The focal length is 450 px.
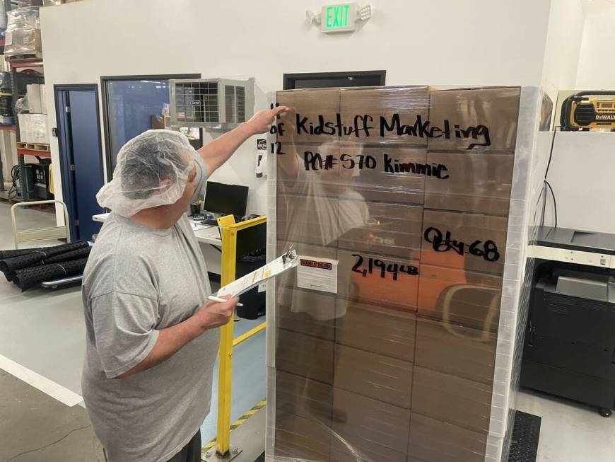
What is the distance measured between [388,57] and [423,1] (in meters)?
0.43

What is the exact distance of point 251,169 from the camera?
4297 mm

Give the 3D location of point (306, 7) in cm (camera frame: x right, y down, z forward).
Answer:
(-1, -180, 361)

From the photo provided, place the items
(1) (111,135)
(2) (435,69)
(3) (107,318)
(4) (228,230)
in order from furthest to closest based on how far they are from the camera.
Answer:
(1) (111,135) → (2) (435,69) → (4) (228,230) → (3) (107,318)

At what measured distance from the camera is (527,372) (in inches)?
114

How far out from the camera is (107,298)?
1172mm

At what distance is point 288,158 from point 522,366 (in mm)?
2218

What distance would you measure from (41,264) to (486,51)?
4.45 m

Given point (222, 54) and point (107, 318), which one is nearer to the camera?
point (107, 318)

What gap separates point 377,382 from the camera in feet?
5.10

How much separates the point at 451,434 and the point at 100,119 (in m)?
5.33

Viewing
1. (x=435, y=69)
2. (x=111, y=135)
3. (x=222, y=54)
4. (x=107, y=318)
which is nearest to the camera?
(x=107, y=318)

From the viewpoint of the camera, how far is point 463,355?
1.40m

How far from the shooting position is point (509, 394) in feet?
4.90

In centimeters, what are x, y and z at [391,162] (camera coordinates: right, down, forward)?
(26, -21, 140)

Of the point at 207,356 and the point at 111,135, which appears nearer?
the point at 207,356

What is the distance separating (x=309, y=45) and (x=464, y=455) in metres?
3.18

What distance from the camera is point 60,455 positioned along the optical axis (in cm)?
228

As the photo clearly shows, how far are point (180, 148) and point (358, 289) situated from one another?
741mm

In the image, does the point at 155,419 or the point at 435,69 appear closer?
the point at 155,419

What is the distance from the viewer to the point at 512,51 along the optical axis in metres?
2.84

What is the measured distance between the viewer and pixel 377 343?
60.2 inches

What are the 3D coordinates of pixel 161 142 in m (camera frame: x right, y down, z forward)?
(-0.43, -0.26, 1.34)
